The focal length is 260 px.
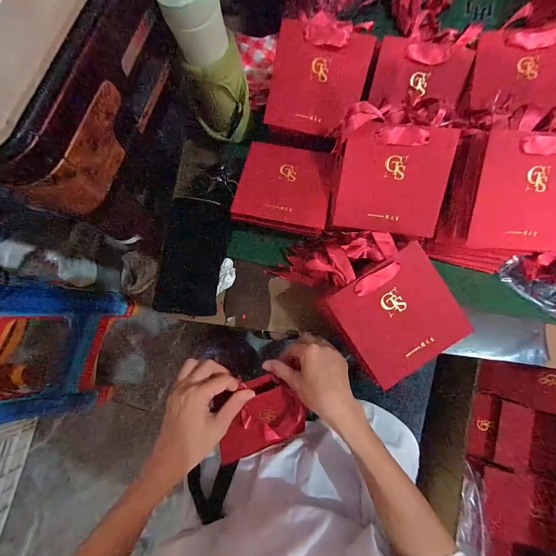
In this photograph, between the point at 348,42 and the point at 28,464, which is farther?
the point at 28,464

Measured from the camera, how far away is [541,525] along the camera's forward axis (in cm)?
56.2

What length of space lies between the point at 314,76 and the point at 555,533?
986 millimetres

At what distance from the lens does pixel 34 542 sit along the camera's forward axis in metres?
0.77

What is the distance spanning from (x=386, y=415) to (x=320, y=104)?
0.53 m

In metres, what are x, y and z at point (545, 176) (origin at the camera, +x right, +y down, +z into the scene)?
(0.328, -0.125, 0.325)

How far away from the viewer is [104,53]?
0.888ft

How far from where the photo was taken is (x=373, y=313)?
34.3cm

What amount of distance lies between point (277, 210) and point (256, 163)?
0.09 metres

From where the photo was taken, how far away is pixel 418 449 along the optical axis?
0.46 m

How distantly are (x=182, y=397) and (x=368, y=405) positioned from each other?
335 mm

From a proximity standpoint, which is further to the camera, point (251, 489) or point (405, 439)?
point (405, 439)

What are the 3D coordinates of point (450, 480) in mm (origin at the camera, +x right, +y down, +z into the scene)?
(295, 346, 453)

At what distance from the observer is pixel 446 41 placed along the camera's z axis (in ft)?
1.32

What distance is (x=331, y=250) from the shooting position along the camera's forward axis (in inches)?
14.55

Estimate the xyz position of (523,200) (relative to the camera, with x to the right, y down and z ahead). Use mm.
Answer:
(317, -100, 342)

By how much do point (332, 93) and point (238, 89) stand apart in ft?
0.47

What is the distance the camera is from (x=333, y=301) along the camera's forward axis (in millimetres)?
349

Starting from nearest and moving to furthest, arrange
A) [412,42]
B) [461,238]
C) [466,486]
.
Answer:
[461,238]
[412,42]
[466,486]

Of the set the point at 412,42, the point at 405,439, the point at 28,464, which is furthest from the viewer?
the point at 28,464

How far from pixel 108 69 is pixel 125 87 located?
2.5cm

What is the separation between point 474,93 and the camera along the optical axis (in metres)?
0.40

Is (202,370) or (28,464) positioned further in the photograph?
(28,464)
